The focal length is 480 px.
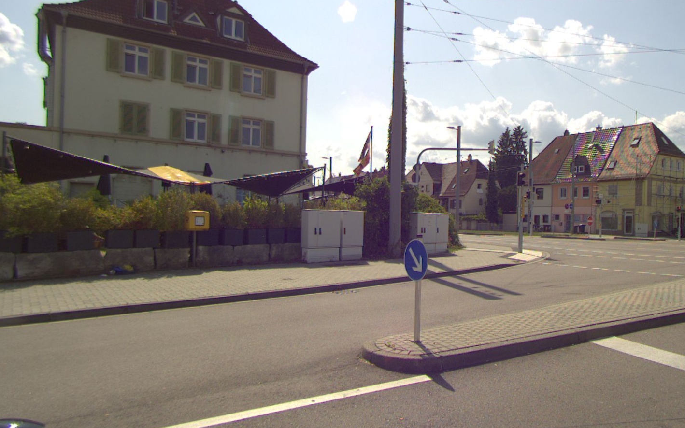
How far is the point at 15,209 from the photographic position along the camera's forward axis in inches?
422

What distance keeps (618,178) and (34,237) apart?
54.8 metres

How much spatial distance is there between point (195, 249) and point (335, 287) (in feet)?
14.7

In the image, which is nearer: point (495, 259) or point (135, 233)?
point (135, 233)

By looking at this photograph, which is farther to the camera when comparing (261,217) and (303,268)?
(261,217)

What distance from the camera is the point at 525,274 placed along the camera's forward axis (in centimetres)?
1119

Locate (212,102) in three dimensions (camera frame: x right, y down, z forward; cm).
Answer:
(-729, -611, 2799)

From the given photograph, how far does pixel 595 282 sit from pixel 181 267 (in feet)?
31.3

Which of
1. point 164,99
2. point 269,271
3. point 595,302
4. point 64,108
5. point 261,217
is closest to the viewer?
point 595,302

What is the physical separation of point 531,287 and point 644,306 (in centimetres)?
282

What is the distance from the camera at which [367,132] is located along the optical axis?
24919 millimetres

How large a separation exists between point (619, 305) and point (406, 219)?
11003 millimetres

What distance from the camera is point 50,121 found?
24.6 m

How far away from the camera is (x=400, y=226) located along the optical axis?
674 inches

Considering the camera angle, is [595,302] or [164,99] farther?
[164,99]

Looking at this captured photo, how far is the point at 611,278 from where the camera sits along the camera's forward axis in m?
10.0

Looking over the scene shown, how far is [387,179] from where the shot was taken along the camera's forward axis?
53.3ft

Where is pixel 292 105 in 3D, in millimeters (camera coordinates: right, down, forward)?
(-3078, -6496, 30089)

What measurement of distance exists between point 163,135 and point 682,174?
5529cm

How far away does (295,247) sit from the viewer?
14377 millimetres

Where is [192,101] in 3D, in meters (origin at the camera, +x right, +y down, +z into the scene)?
(-8.28, -6.01, 27.44)

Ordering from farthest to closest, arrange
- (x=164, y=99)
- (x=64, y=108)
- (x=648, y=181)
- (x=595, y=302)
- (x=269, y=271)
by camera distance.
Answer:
1. (x=648, y=181)
2. (x=164, y=99)
3. (x=64, y=108)
4. (x=269, y=271)
5. (x=595, y=302)

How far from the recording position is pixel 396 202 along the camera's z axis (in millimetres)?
15671
